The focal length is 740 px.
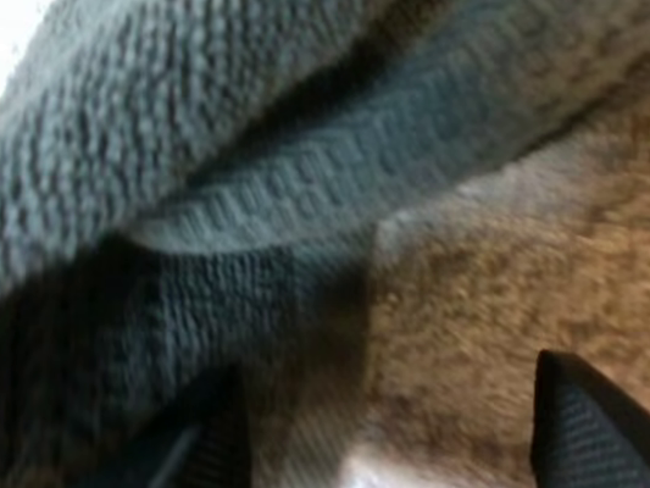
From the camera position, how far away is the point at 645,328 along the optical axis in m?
0.144

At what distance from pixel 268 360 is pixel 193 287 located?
0.021 metres

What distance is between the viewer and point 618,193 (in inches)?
5.65

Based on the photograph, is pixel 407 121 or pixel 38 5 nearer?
pixel 407 121

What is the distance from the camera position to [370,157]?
0.132 meters

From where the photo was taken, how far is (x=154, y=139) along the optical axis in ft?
0.286

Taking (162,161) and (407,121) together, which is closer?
(162,161)

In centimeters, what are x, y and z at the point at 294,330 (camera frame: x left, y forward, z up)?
(0.6, 14.4, -1.7)

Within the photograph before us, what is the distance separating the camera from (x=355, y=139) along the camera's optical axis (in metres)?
0.131

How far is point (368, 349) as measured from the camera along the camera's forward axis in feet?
0.545

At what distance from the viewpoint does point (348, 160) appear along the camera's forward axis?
0.133 m

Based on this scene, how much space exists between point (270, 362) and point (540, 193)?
0.064 m

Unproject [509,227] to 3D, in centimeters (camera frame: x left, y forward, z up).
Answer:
(-3.8, 15.2, 0.3)

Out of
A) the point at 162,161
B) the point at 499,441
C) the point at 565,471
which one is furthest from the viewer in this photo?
the point at 499,441

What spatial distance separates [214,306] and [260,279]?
11 millimetres

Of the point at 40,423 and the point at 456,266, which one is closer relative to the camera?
the point at 40,423

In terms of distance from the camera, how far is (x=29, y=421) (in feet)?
0.342

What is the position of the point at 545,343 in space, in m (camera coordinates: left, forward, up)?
(-0.045, 0.152, -0.020)

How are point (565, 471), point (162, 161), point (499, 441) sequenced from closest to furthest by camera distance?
point (162, 161) → point (565, 471) → point (499, 441)

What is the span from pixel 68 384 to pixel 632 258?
10.4 cm

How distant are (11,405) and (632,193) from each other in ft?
0.373

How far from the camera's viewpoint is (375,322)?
0.165 metres

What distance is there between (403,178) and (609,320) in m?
0.052
